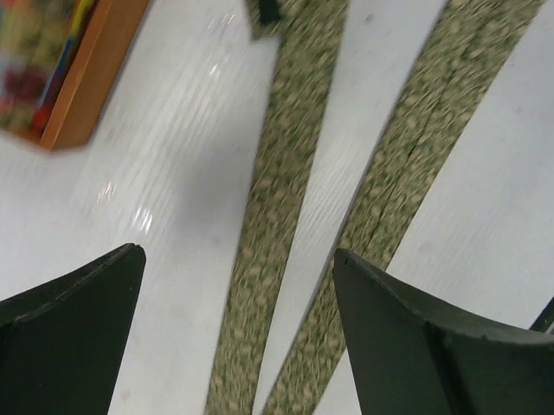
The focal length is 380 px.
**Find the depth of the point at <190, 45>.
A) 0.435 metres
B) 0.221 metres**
B

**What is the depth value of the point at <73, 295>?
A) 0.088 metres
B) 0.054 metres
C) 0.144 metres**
A

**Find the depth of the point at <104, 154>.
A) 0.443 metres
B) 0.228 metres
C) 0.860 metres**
B

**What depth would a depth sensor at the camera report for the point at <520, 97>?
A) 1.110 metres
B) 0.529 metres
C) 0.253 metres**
C

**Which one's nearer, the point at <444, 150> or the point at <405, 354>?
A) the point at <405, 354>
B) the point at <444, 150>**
A

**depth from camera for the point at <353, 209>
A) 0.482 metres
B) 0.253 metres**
B

